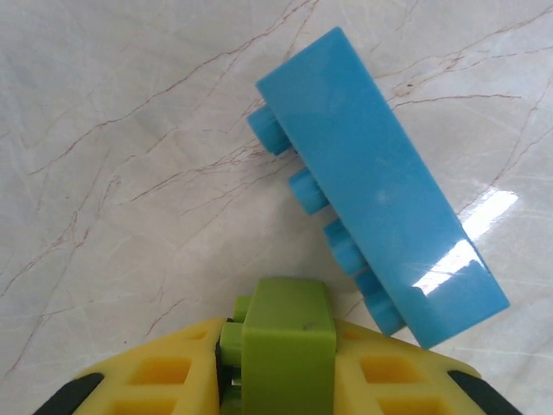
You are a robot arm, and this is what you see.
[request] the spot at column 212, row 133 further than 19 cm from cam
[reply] Nope
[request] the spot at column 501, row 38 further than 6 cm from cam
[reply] Yep
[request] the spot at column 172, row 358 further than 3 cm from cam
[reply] Yep
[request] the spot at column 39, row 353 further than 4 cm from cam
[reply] Yep
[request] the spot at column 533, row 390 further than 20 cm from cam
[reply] Nope
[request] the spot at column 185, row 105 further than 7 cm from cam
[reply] Yep
